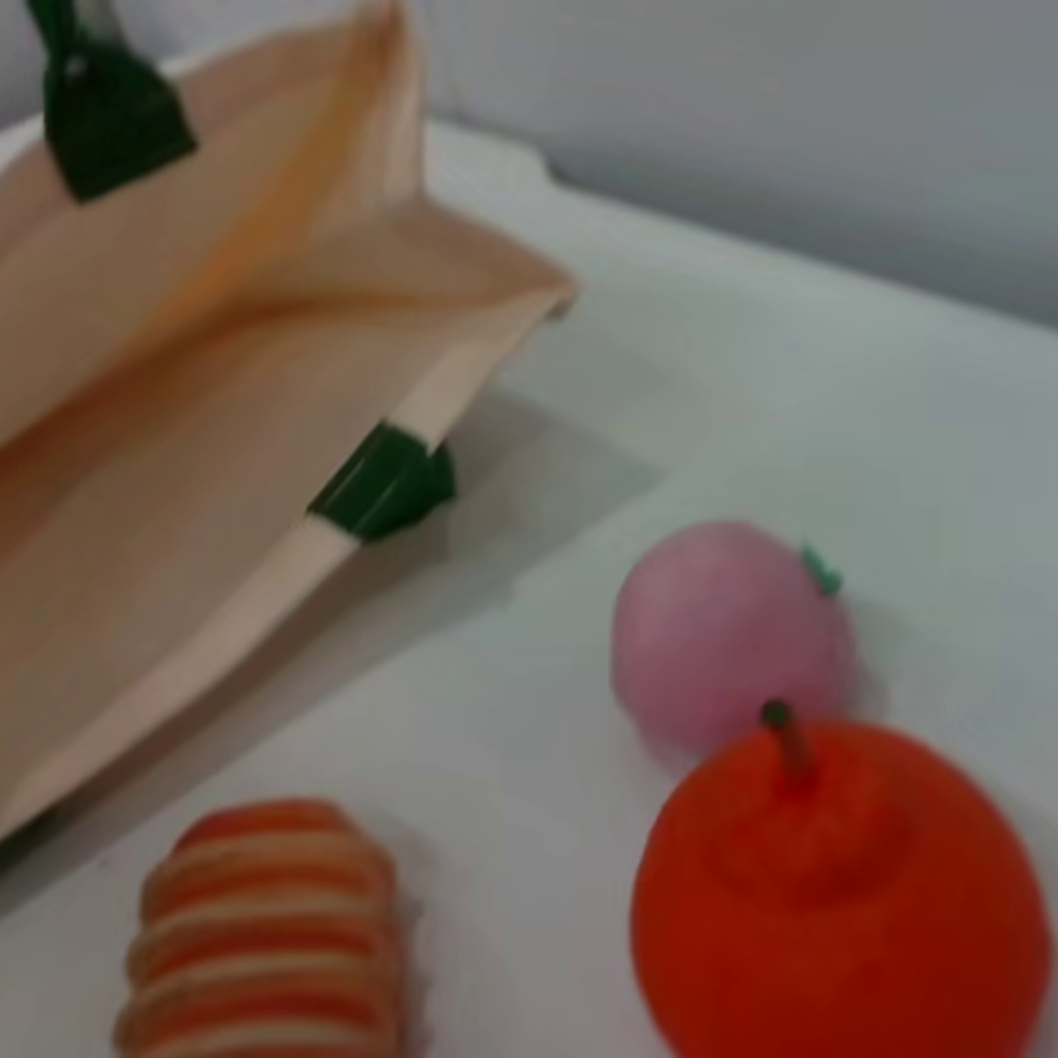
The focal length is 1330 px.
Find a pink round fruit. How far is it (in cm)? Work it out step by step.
Pixel: (728, 633)
Endpoints: (611, 669), (838, 597)
Size in the image = √((838 − 611)² + (669 − 597)²) = 238 px
Real size ≈ 6.1 cm
Distance = focal length × real size ÷ size in the image = 1330 × 6.1 ÷ 238 = 34.1 cm
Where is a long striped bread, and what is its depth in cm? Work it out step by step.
Pixel: (265, 926)
Endpoints: (139, 927), (402, 927)
Size in the image = 402 − 139 = 263 px
Real size ≈ 5.9 cm
Distance = focal length × real size ÷ size in the image = 1330 × 5.9 ÷ 263 = 29.8 cm
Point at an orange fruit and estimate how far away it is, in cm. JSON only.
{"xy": [838, 904], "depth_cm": 24.7}
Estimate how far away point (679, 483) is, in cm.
44.8
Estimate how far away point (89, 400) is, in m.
0.495
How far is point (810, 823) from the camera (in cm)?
25.0
